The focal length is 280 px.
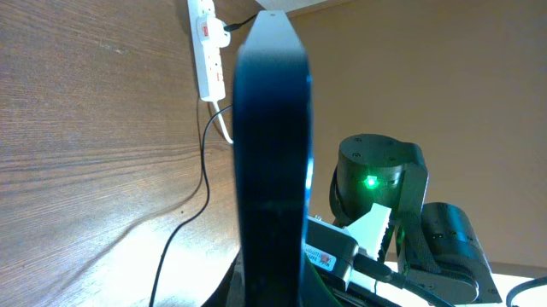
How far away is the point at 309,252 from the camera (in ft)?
0.51

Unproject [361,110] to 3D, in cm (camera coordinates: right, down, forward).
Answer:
(26.7, -13.3, 84.6)

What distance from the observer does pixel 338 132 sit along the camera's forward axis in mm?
875

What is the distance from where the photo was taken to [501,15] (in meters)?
0.70

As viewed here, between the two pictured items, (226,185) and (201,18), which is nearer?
(201,18)

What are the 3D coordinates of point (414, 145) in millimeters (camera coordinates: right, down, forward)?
(121, -7, 237)

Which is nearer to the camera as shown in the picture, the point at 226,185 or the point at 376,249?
the point at 376,249

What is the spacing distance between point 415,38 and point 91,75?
796 mm

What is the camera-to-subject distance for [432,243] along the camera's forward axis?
0.777 ft

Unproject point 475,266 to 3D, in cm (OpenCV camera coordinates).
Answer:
(16.1, 9.0, 22.0)

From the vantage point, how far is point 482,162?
734 mm

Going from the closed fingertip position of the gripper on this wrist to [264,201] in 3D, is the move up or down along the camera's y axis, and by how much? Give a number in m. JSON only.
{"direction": "up", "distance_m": 0.026}

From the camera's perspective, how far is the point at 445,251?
22.6 centimetres

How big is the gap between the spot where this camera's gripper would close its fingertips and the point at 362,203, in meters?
0.15

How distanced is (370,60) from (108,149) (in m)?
0.74

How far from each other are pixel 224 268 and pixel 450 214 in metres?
0.45

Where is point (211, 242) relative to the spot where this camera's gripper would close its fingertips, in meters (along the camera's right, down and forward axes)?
(-0.122, 0.140, 0.447)

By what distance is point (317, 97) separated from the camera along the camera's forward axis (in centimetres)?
89.7

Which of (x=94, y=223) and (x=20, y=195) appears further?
(x=94, y=223)

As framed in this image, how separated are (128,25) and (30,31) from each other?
0.438ft

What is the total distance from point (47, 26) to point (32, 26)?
0.58 inches

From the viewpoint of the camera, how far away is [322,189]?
3.000 feet

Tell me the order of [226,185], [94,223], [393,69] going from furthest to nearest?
[393,69]
[226,185]
[94,223]

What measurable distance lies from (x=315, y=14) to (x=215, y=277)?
806 millimetres

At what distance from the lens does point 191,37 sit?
528 millimetres

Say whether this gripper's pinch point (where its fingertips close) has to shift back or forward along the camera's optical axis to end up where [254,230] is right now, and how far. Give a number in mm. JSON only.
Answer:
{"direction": "back", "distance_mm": 46}

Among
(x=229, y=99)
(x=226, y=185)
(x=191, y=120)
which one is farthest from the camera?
(x=229, y=99)
